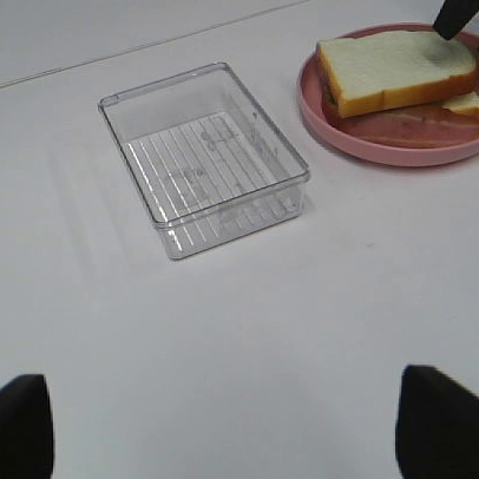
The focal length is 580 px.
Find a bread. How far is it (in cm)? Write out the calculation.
Location: (386, 70)
Endpoints: (327, 80), (472, 54)
Apparent span = sqrt((472 - 327)**2 + (80 - 54)**2) = 147 px
Real span ~ 13.3 cm
Depth = focal length * real span / apparent span = 580 * 13.3 / 147 = 52.5 cm
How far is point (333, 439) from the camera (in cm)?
36.7
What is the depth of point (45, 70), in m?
0.689
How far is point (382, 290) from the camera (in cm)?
43.8
